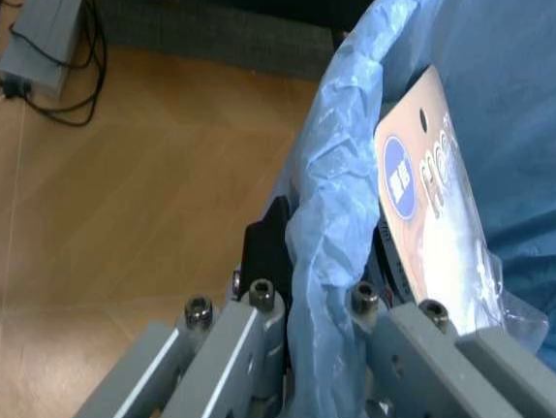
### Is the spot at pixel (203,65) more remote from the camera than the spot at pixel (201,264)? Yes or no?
yes

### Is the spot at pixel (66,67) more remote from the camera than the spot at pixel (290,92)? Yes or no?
no

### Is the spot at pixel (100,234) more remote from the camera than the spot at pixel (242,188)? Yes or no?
no

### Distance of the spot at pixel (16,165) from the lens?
28.3 in

